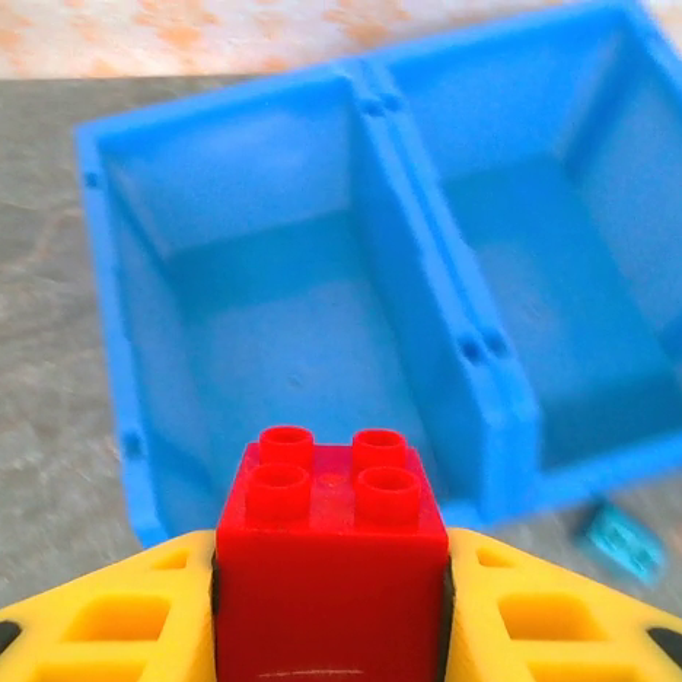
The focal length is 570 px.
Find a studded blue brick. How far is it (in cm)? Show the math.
Pixel: (612, 538)
Opposite edges: (610, 568), (641, 523)
Size in pixels = sqrt((641 - 610)**2 + (568 - 523)**2) = 55 px
True size ~ 2.7 cm
Depth = focal length * true size / size in pixels = 570 * 2.7 / 55 = 28.0 cm
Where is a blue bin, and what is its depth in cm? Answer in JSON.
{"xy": [496, 241], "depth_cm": 37.5}
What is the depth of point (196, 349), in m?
0.357
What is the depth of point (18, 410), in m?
0.353
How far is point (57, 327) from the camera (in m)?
0.373
